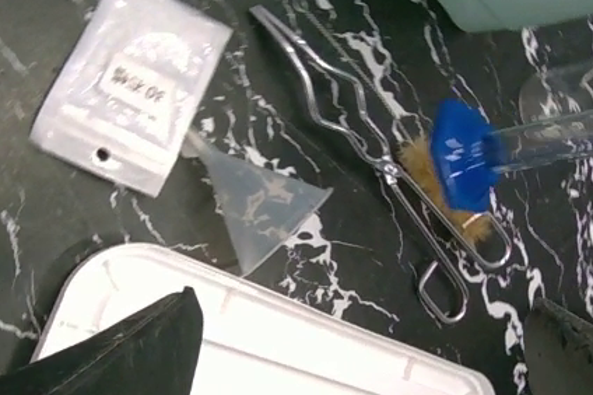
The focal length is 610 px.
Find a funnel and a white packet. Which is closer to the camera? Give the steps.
Funnel: at (267, 202), depth ≈ 33.0 cm
White packet: at (136, 73), depth ≈ 27.6 cm
Comparison: 27.6 < 33.0
Answer: white packet
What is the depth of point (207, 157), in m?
0.295
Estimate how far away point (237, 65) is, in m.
0.319
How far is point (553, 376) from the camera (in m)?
0.124
